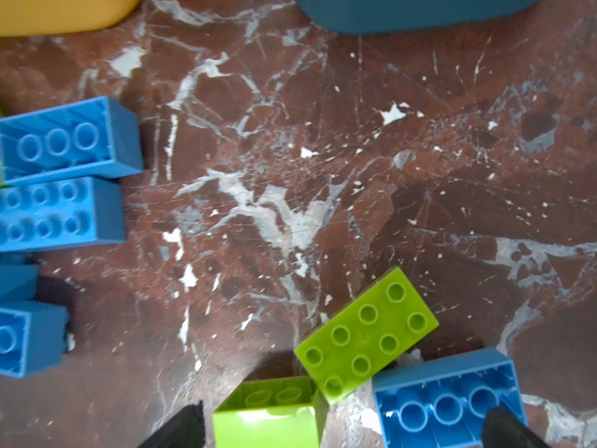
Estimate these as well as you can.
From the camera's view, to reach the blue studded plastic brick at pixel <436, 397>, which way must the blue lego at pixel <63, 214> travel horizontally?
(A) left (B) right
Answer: B
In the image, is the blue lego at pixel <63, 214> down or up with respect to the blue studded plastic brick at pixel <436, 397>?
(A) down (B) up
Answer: B
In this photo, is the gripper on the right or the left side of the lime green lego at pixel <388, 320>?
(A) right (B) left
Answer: B
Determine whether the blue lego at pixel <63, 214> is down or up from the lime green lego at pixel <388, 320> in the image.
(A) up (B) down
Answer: A
